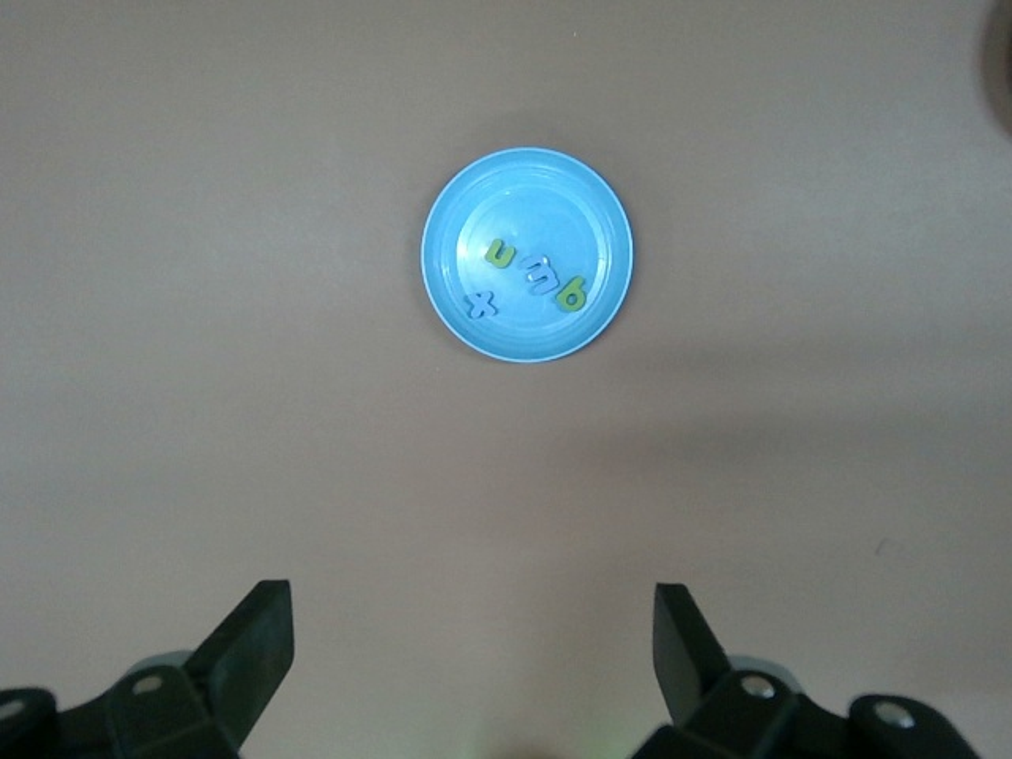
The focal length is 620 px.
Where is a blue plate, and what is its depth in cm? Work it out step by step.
Location: (538, 198)
Edge pixels: (526, 147), (526, 362)
Apparent size = 362 - 147 = 215 px
Actual size ≈ 20.0 cm
Depth = focal length * actual size / apparent size = 620 * 20.0 / 215 = 57.7 cm
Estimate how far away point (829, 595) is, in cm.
65.0
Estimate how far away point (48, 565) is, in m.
0.663
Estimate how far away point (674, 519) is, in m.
0.640
